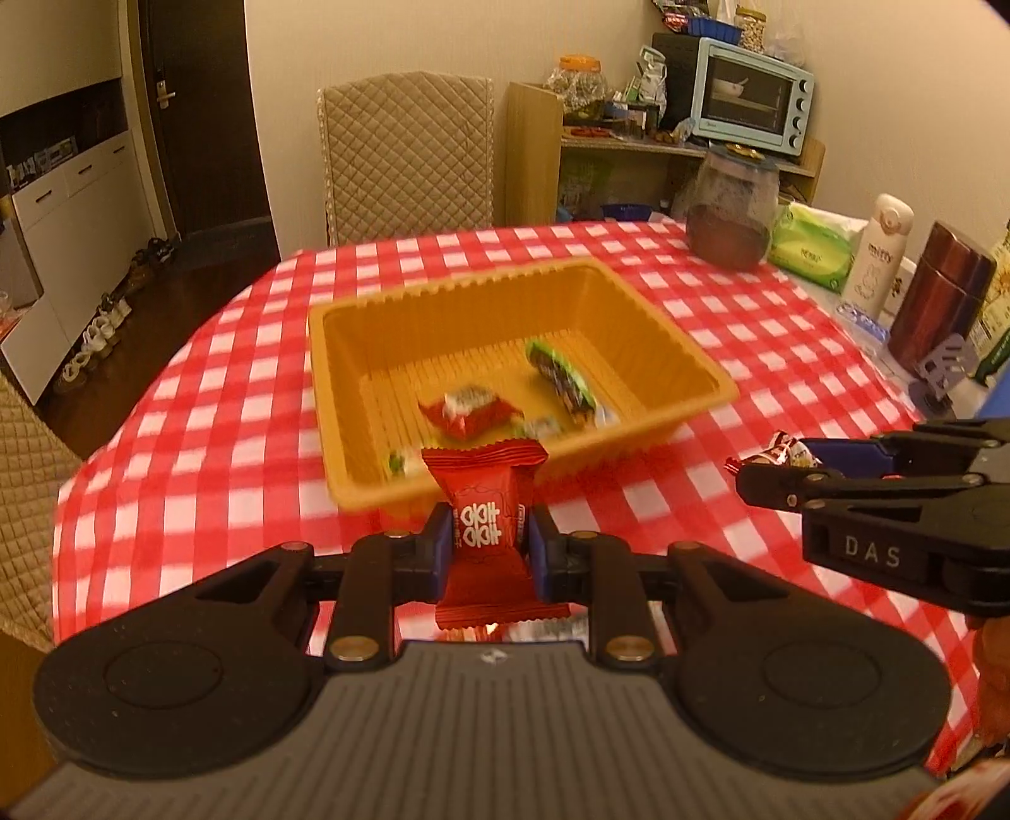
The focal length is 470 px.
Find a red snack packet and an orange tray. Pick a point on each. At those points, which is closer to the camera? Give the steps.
Red snack packet: pixel (485, 482), depth ≈ 14.7 cm
Orange tray: pixel (387, 351), depth ≈ 40.4 cm
Comparison: 14.7 < 40.4
Closer to the camera: red snack packet
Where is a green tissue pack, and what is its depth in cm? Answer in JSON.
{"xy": [808, 248], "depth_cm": 58.0}
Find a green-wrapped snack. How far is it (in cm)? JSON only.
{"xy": [555, 368], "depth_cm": 36.8}
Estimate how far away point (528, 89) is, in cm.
101.9
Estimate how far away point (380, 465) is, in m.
0.330
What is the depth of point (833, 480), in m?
0.131
